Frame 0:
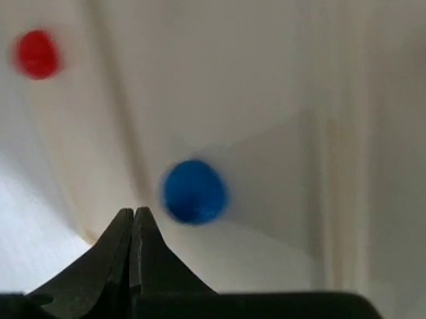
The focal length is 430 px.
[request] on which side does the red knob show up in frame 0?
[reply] left
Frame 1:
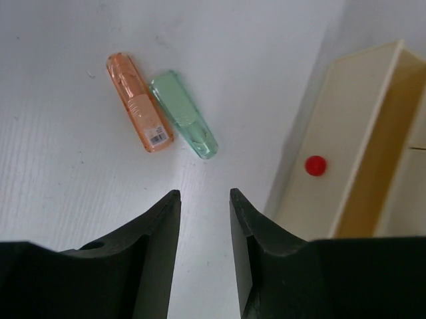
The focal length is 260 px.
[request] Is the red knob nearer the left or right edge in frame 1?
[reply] right
